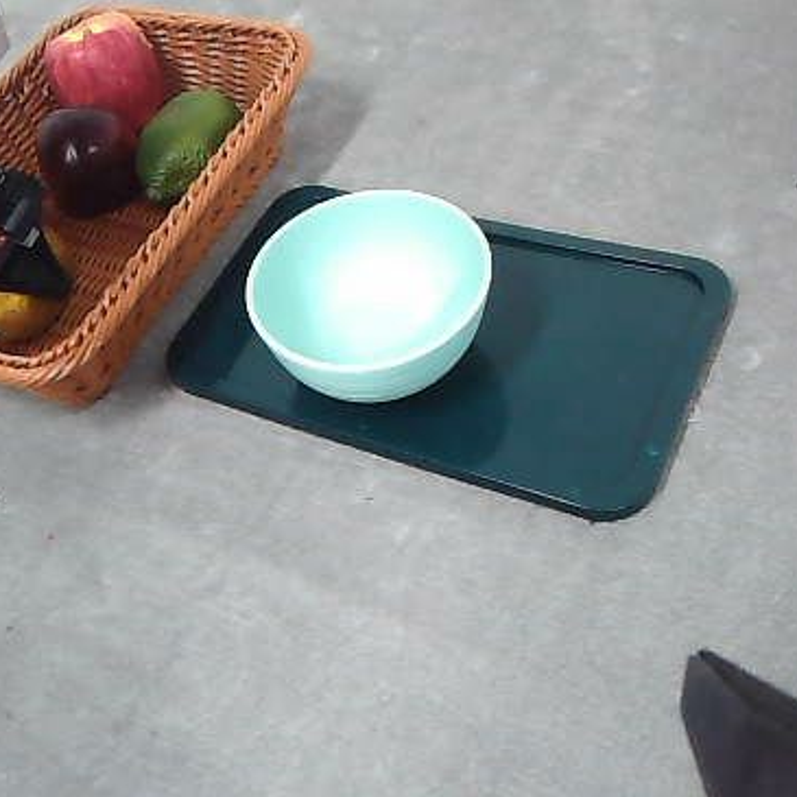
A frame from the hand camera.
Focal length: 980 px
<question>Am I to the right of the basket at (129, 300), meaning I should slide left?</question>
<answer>Yes.</answer>
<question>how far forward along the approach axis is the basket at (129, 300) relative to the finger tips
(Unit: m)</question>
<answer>Approximately 0.388 m.</answer>
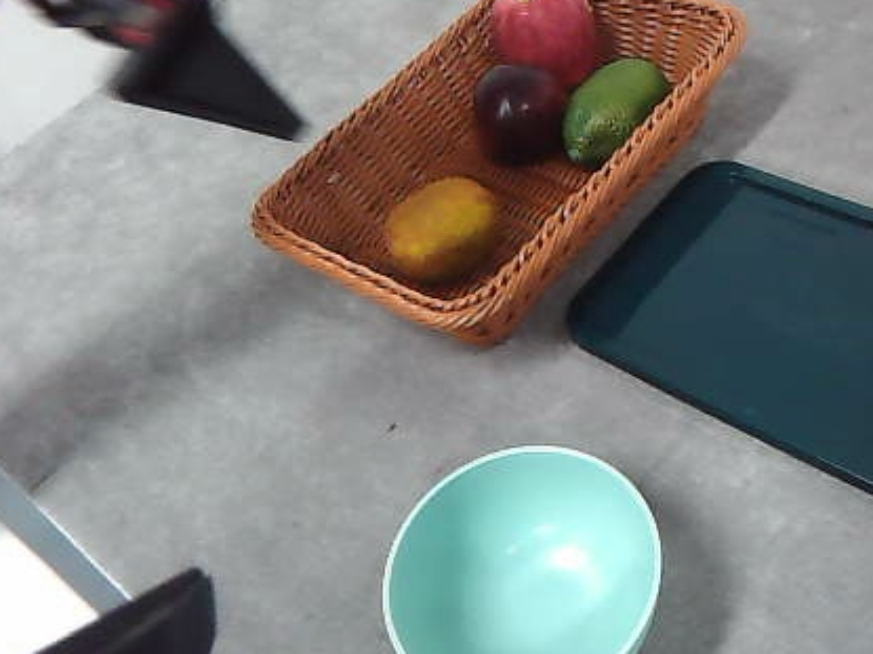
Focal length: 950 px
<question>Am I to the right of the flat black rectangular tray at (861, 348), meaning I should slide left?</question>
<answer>No.</answer>
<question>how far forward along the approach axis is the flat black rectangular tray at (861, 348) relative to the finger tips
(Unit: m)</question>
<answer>Approximately 0.356 m.</answer>
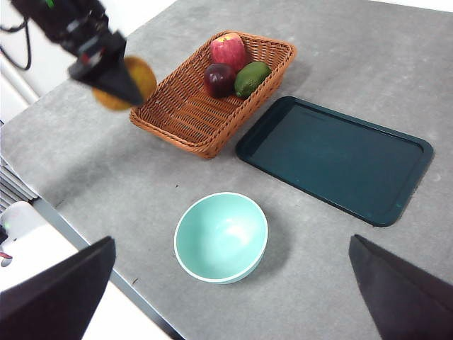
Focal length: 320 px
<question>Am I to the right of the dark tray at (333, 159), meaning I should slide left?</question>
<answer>No.</answer>
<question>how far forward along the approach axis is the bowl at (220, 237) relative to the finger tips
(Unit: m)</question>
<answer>Approximately 0.275 m.</answer>
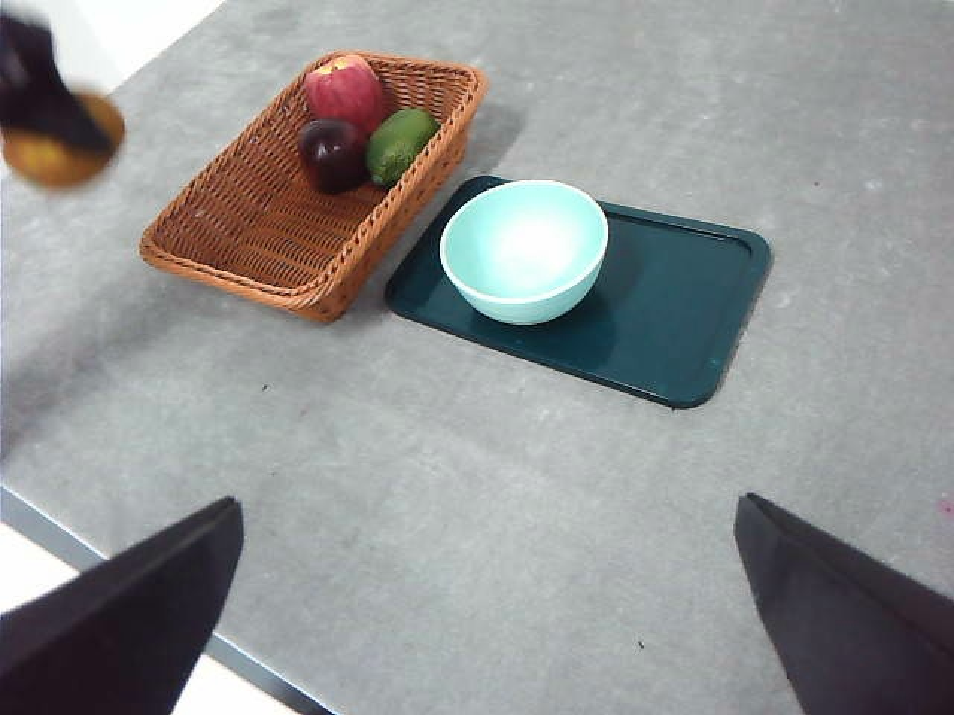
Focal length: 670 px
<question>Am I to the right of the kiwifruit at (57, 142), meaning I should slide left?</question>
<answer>Yes.</answer>
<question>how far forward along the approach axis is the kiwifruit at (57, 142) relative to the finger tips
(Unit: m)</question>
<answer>Approximately 0.303 m.</answer>
